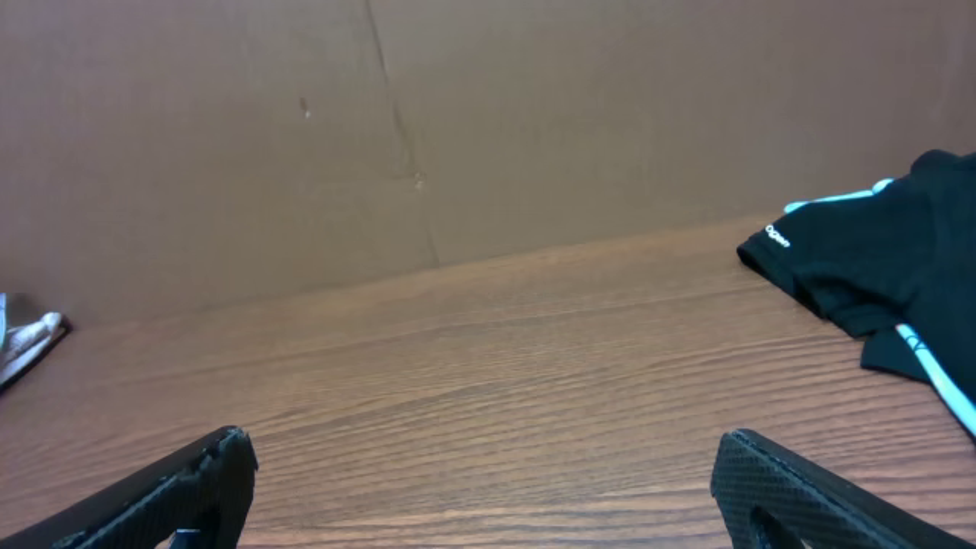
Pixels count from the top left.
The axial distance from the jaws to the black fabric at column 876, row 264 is 11.1 inches.
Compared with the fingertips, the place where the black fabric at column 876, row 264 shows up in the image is higher.
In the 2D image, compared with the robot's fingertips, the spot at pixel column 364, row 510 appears lower.
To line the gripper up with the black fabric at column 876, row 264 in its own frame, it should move 12.0 inches right and 3.2 inches down.
